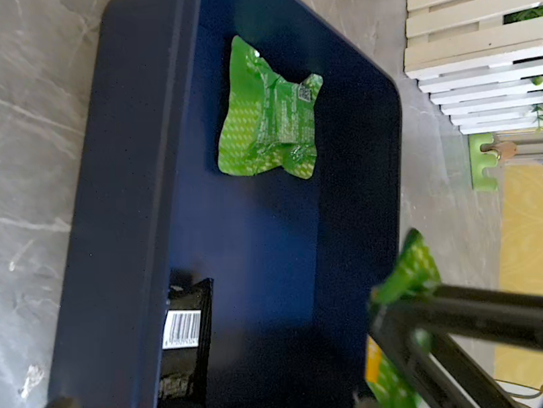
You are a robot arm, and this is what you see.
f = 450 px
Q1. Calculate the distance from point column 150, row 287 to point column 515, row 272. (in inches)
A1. 31.2

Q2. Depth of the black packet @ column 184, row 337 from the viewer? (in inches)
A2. 8.0

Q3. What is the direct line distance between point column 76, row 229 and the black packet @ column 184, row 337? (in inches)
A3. 2.7

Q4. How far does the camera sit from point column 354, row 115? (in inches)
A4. 12.4

